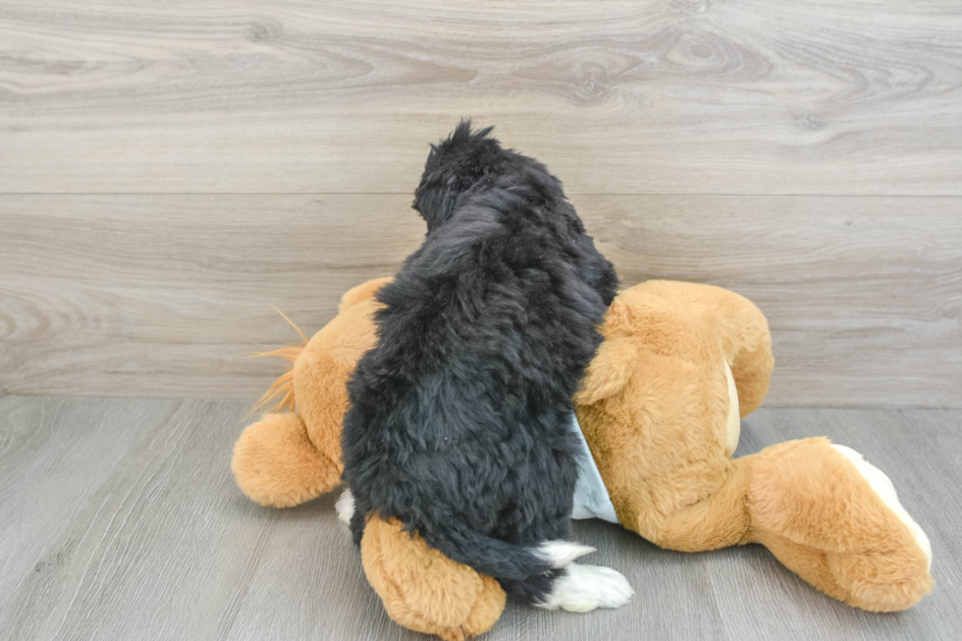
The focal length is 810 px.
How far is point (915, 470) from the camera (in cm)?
74.1
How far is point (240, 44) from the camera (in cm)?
74.3
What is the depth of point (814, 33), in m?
0.72
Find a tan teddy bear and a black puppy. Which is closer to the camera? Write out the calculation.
Tan teddy bear: pixel (634, 455), depth ≈ 59.4 cm
Black puppy: pixel (486, 377), depth ≈ 53.7 cm
Comparison: 53.7 < 59.4
Closer: black puppy
